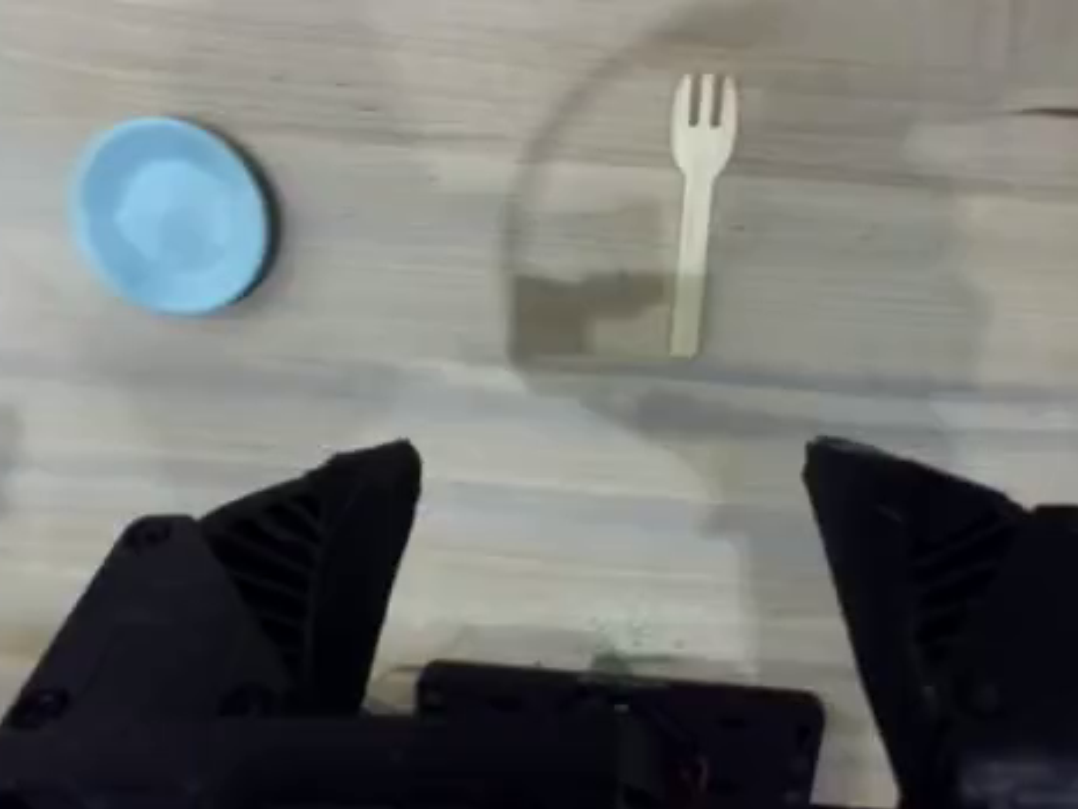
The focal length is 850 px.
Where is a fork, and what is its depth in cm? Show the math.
Position in the image: (705, 107)
Opposite edges: (703, 309), (706, 75)
Span in the image = sqrt((706 - 703)^2 + (309 - 75)^2) = 234 px
Physical span ≈ 9.2 cm
Depth = focal length * physical span / span in the image = 850 * 9.2 / 234 = 33.4 cm
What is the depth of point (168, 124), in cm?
33.2
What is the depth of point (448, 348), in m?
0.369
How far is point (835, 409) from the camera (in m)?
0.372
